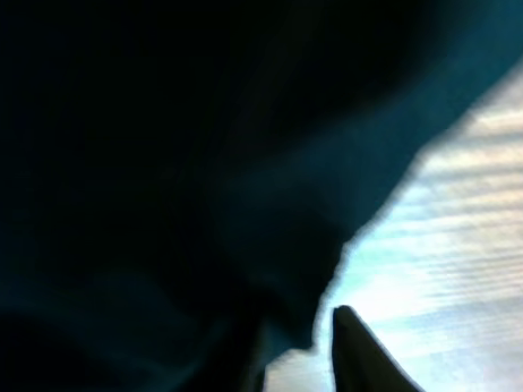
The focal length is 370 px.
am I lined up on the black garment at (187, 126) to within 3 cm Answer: No.
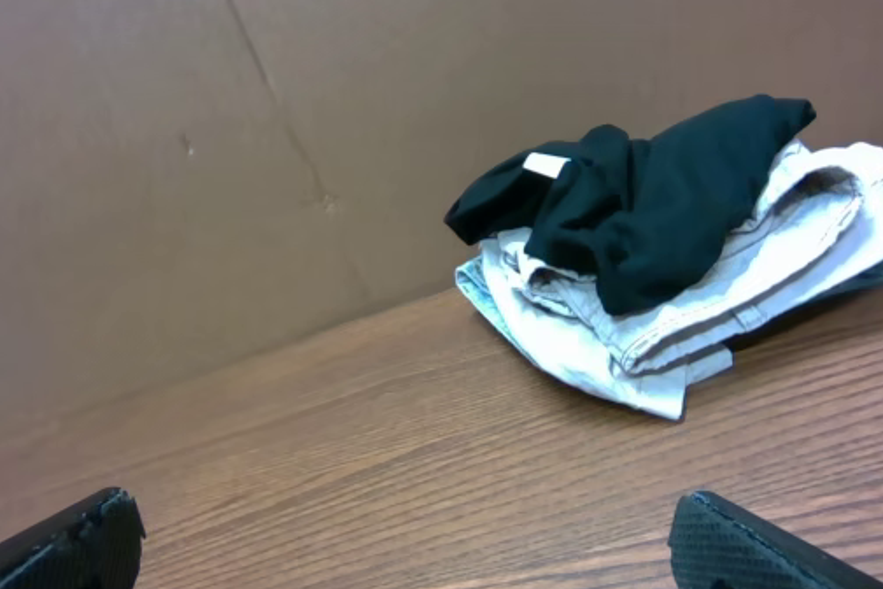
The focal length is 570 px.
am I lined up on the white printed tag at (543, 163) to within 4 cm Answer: No.
